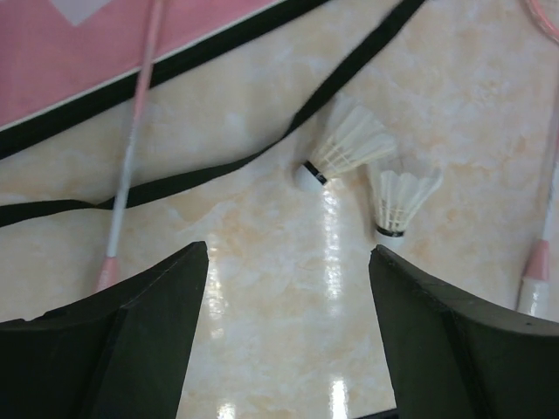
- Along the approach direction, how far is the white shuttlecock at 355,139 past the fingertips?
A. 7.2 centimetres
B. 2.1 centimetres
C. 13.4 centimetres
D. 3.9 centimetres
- C
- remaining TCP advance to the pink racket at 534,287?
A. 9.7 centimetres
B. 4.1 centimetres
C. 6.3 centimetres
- A
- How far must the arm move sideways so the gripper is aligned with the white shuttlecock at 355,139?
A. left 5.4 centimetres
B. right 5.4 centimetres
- B
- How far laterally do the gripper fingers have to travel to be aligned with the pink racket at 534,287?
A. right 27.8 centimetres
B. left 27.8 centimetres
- A
